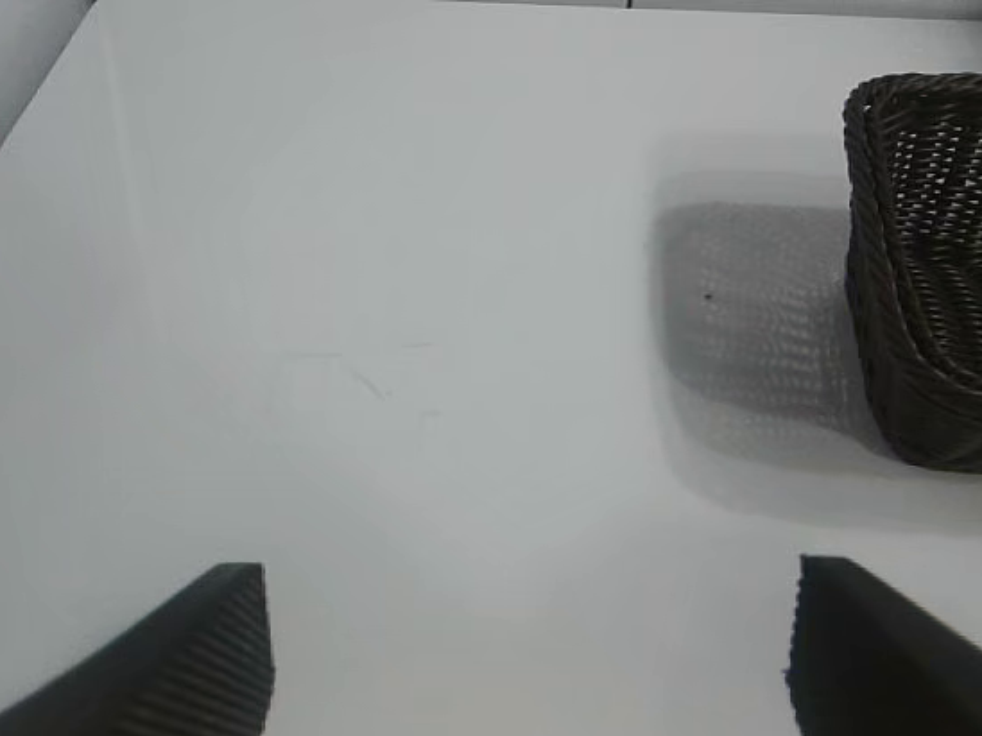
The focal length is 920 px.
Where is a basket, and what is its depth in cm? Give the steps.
Position in the image: (977, 169)
Endpoints: (973, 76), (973, 471)
Apparent size = 471 − 76 = 395 px
Actual size ≈ 18.5 cm
Depth = focal length × actual size / apparent size = 920 × 18.5 / 395 = 43.1 cm
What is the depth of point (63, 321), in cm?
45.3
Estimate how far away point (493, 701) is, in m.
0.35
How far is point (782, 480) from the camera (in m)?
0.41
